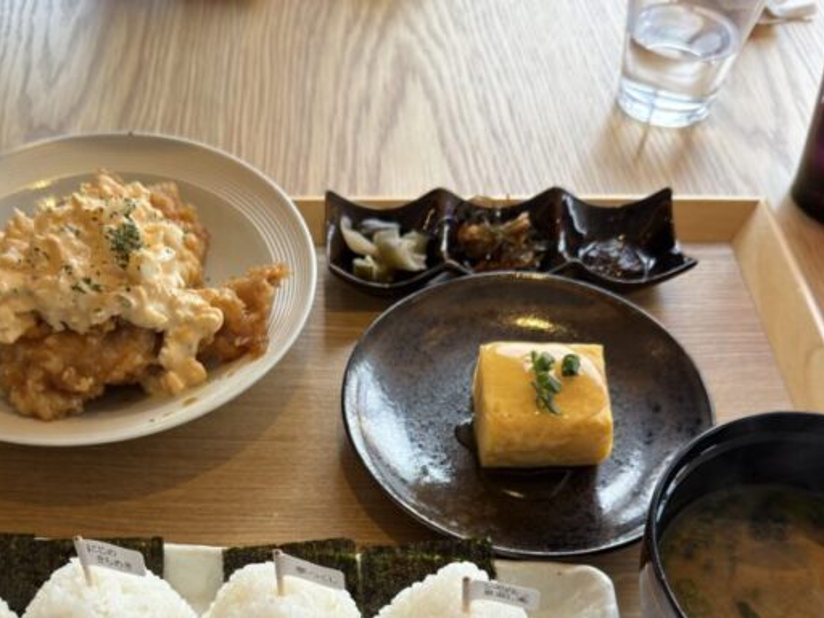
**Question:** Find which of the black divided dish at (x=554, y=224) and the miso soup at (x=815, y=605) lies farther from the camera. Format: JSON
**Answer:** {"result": "black divided dish"}

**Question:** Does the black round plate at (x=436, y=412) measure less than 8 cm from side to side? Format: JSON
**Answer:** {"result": false}

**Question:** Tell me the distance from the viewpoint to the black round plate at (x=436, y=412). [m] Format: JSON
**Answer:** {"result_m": 0.528}

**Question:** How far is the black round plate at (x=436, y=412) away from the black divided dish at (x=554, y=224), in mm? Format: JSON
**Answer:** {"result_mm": 142}

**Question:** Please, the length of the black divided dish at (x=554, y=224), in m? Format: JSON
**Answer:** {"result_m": 0.182}

